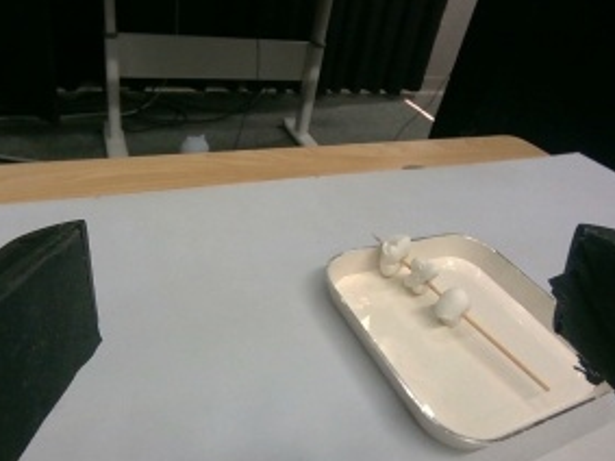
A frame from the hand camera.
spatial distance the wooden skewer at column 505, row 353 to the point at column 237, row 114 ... 186.1 centimeters.
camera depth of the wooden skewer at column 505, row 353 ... 29.9 centimeters.
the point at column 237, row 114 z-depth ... 201.6 centimeters.
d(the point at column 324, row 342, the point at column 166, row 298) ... 10.2 centimeters.
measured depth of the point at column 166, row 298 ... 29.3 centimeters.
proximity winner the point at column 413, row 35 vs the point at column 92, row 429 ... The point at column 92, row 429.
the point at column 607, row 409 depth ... 29.1 centimeters.
